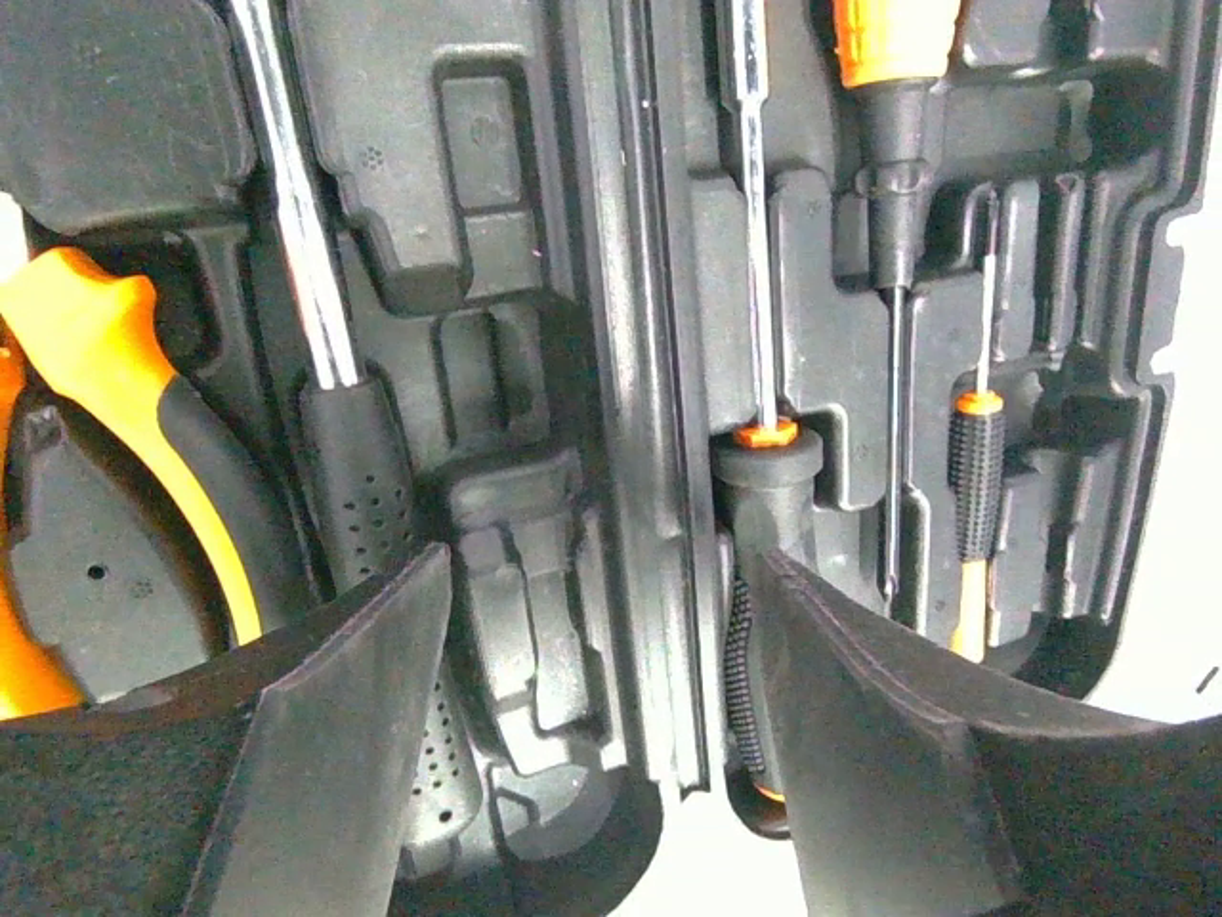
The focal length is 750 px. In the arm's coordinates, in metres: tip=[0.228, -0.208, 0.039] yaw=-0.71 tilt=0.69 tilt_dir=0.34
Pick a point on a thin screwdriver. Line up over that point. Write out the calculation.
Thin screwdriver: at (978, 421)
Going straight down, the gripper lands at: (586, 551)
Gap right in the image ≈ 0.105 m
Gap up in the image ≈ 0.019 m
Image right, in the arm's axes = (cos(yaw), sin(yaw)) = (cos(-0.71), sin(-0.71)) = (0.758, -0.652)
Image up, in the arm's axes = (-sin(yaw), cos(yaw)) = (0.652, 0.758)
Move = gap right × image right + gap up × image up = 0.105 × (0.758, -0.652) + 0.019 × (0.652, 0.758) = (0.092, -0.054) m
Goal = tip + move = (0.228, -0.208) + (0.092, -0.054) = (0.320, -0.262) m
Length of the move = √(0.092² + (-0.054)²) = 0.107 m
Lined up to begin with (within 0.02 m)? 0.107 ≥ 0.02, so no
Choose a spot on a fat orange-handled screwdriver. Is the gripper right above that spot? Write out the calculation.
Fat orange-handled screwdriver: at (892, 42)
Going straight down, the gripper lands at: (586, 551)
Gap right in the image ≈ 0.066 m
Gap up in the image ≈ 0.100 m
Image right, in the arm's axes = (cos(yaw), sin(yaw)) = (cos(-0.71), sin(-0.71)) = (0.758, -0.652)
Image up, in the arm's axes = (-sin(yaw), cos(yaw)) = (0.652, 0.758)
Move = gap right × image right + gap up × image up = 0.066 × (0.758, -0.652) + 0.100 × (0.652, 0.758) = (0.115, 0.033) m
Goal = tip + move = (0.228, -0.208) + (0.115, 0.033) = (0.343, -0.175) m
Length of the move = √(0.115² + 0.033²) = 0.120 m
Lined up (within 0.02 m)? 0.120 ≥ 0.02, so no
